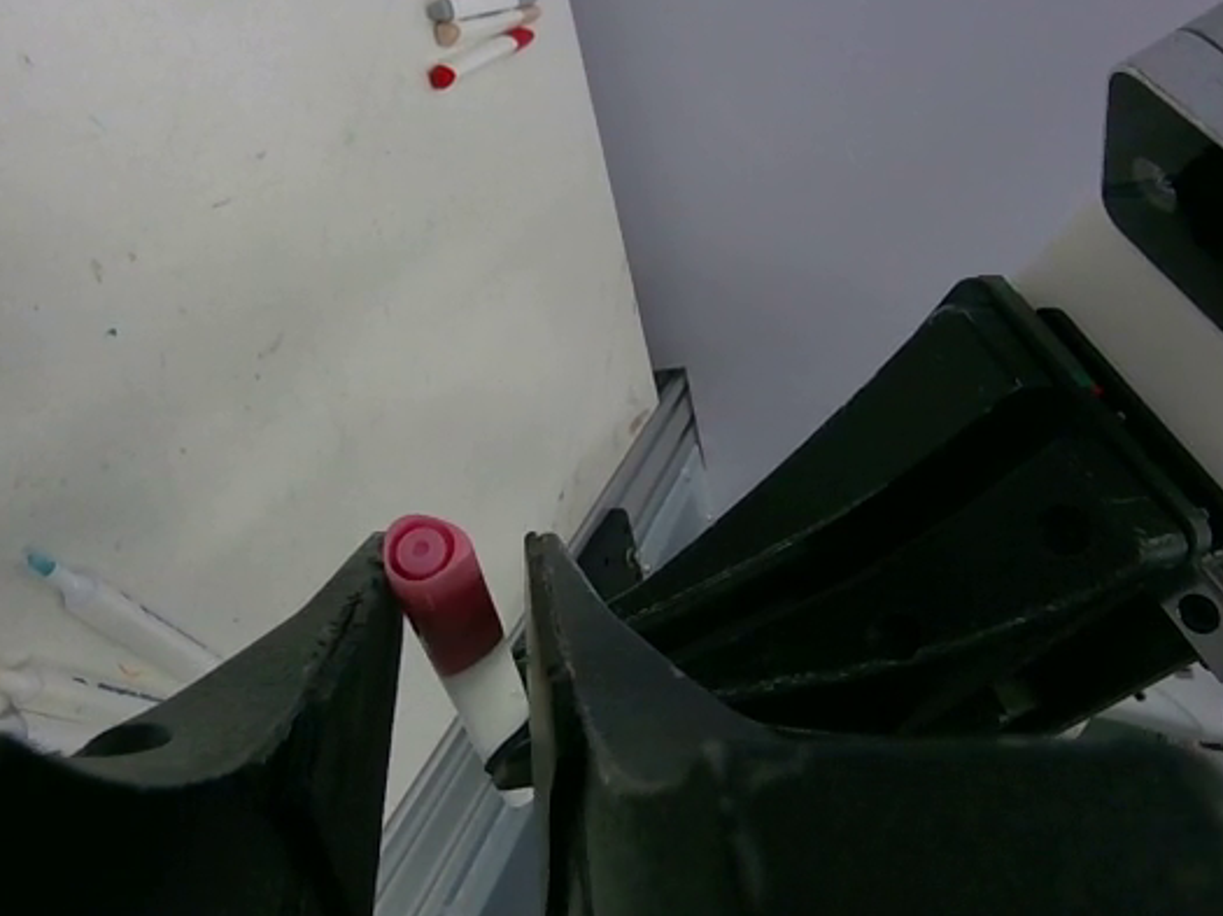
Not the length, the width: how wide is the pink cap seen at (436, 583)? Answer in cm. 1.2
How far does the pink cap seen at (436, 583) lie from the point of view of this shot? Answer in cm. 12.3
